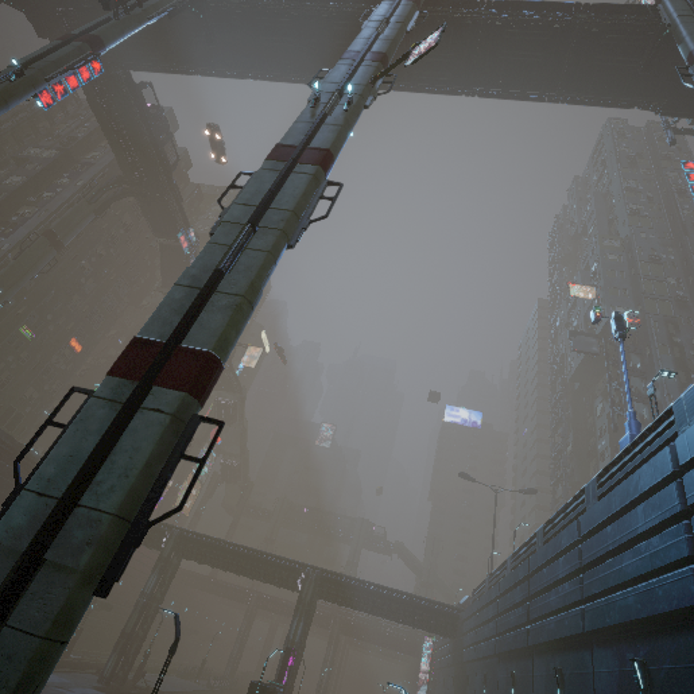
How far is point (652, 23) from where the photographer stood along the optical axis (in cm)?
2652

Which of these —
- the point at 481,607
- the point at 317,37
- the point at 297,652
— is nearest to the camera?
the point at 481,607

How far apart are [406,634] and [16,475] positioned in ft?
229

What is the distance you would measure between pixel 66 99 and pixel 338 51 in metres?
54.3

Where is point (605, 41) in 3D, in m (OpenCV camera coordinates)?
(16.69, -19.70, 27.60)

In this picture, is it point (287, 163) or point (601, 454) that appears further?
point (601, 454)

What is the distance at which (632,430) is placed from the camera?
1542 cm

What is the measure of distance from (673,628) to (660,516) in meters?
2.32

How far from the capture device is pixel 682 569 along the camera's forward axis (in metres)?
9.08

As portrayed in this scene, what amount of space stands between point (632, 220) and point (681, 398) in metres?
53.6

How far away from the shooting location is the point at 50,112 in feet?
206

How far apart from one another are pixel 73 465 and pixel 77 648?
5868 centimetres

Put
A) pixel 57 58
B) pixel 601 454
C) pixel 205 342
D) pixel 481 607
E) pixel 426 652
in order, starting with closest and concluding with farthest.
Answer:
pixel 205 342
pixel 57 58
pixel 481 607
pixel 601 454
pixel 426 652

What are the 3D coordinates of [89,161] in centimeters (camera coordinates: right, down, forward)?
(-3182, -2301, 5428)

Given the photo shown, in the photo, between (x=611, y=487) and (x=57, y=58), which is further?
(x=57, y=58)

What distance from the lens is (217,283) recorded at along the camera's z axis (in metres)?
11.0

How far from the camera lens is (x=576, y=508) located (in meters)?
17.0

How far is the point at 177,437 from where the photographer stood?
865 cm

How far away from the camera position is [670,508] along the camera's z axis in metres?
9.83

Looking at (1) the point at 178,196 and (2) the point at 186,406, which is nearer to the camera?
(2) the point at 186,406

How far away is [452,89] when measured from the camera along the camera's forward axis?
32467 mm

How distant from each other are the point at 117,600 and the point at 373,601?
38.2m

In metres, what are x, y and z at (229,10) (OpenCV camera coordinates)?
(-8.67, -25.01, 32.43)
